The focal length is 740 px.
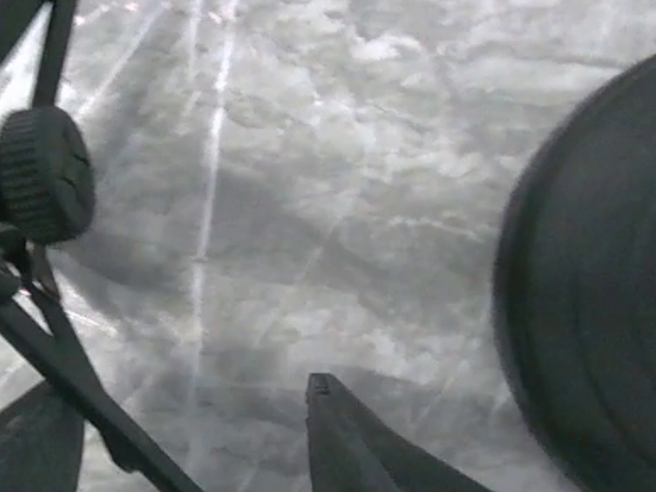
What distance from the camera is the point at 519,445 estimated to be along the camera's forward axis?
16.4cm

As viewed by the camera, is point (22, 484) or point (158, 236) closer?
point (22, 484)

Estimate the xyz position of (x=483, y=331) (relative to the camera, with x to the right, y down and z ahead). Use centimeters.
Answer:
(3.3, 1.9, 16.6)

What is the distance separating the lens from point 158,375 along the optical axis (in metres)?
0.164

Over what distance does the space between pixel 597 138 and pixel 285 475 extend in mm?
96

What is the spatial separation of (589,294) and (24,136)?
10.9 cm

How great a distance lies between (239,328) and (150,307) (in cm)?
2.1

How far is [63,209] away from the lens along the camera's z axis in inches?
4.31

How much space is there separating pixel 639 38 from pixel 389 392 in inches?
3.68

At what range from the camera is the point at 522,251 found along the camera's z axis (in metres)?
0.157

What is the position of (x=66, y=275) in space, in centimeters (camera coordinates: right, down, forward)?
(-6.1, 0.7, 16.6)

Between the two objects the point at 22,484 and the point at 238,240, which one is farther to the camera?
the point at 238,240

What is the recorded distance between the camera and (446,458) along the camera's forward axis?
0.163 meters

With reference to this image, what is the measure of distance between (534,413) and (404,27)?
0.289ft

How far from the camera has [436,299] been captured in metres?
0.166

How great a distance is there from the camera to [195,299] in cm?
16.6

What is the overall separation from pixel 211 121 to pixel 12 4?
0.054 m

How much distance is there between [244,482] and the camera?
162 millimetres

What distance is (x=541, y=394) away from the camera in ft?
0.510

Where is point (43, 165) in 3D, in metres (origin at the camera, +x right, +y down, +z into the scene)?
(-0.043, -0.012, 0.107)

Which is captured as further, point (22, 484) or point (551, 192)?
point (551, 192)
